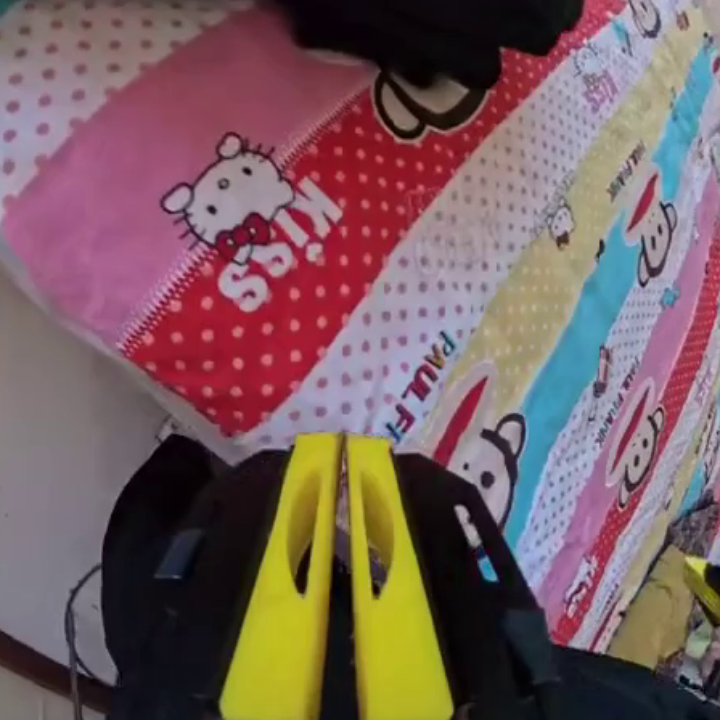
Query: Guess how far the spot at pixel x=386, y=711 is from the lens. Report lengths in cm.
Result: roughly 5.4 centimetres
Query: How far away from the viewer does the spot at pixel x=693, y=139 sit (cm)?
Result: roughly 74.8 centimetres
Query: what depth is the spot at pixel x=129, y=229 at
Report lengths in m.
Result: roughly 0.246 metres
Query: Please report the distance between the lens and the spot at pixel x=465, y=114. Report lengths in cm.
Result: roughly 39.3 centimetres
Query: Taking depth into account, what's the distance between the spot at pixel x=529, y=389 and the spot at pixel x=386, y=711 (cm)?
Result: roughly 44.6 centimetres
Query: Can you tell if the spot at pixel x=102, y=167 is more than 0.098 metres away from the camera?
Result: yes
